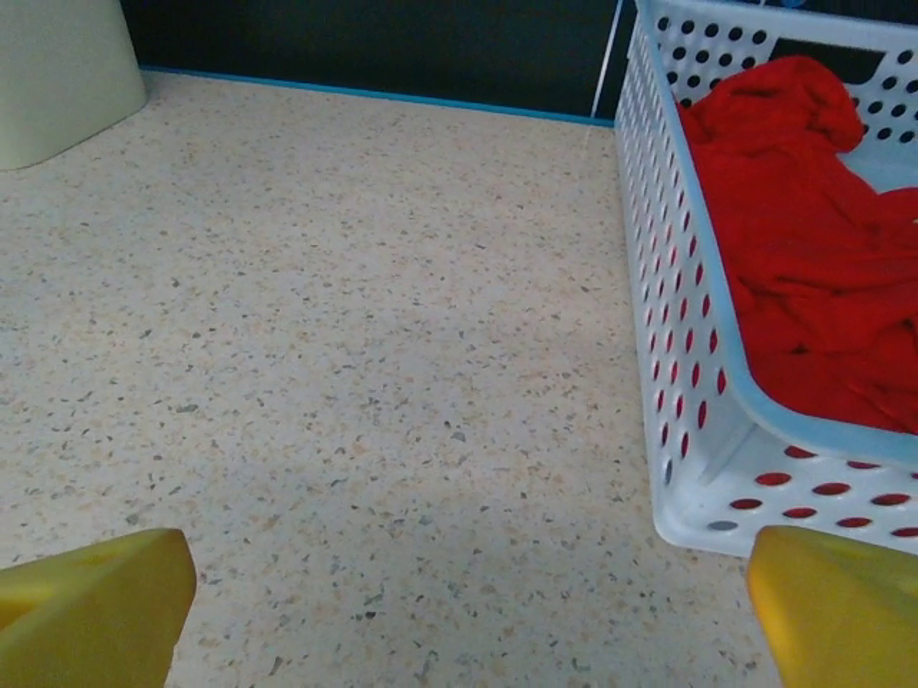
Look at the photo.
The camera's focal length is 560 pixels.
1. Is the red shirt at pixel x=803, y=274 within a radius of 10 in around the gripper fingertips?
yes
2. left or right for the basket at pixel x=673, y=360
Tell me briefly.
The basket at pixel x=673, y=360 lies to the gripper's right.
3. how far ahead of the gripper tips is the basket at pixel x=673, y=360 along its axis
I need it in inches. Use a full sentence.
Along the gripper's pointing direction, the basket at pixel x=673, y=360 lies ahead of the fingertips by 3.8 in.
